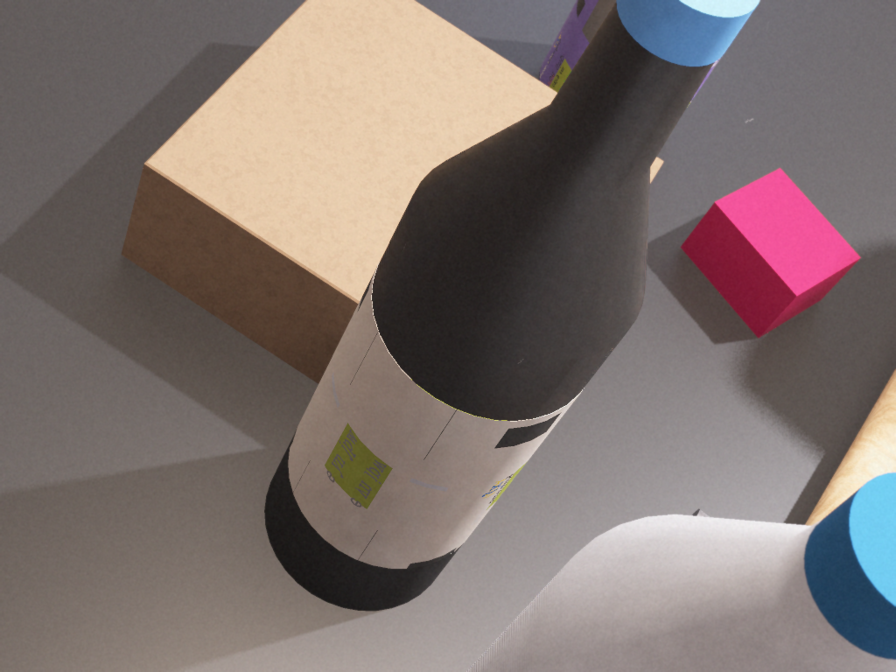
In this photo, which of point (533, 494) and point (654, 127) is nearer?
point (654, 127)

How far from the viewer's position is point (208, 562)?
55.7cm

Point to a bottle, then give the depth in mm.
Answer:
(488,315), 414 mm

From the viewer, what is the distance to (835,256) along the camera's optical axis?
703 mm

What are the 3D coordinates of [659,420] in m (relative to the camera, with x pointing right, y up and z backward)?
(0.094, -0.038, -0.664)

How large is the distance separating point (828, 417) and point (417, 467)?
11.42 inches

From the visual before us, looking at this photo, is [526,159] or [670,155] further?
[670,155]

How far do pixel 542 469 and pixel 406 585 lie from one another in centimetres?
10.0

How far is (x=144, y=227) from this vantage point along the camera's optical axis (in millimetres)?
597

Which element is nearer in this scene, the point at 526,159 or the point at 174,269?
the point at 526,159

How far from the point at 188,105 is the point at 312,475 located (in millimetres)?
228

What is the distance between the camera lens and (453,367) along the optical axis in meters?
0.43

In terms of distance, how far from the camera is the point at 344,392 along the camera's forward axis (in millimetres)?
483

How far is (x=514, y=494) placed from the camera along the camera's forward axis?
0.62 metres

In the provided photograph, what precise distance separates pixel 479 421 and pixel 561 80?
320 millimetres

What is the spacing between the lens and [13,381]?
1.875 feet

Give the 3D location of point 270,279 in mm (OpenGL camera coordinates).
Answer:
(-69, 22, -582)

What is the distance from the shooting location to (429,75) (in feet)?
2.11
